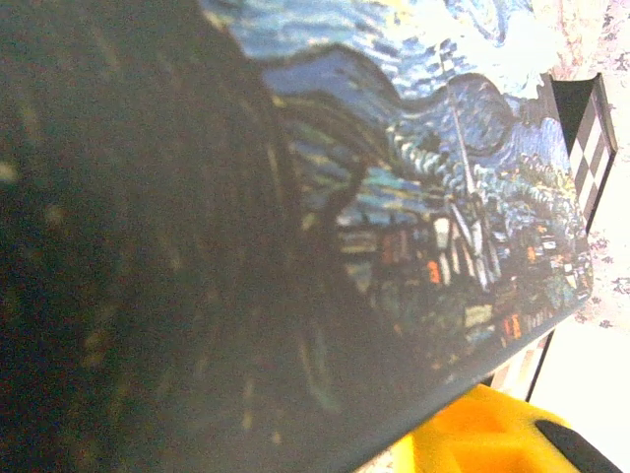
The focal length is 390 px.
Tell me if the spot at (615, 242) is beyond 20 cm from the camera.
Yes.

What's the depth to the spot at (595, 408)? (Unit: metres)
Looks like 0.513 m.

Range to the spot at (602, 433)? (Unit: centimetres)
Roughly 50.8 cm from the viewpoint.

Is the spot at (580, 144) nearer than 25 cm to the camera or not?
No.

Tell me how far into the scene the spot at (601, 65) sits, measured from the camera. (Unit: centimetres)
About 49.9 cm from the camera.

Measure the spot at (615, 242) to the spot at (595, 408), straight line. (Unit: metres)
Just about 0.223 m.

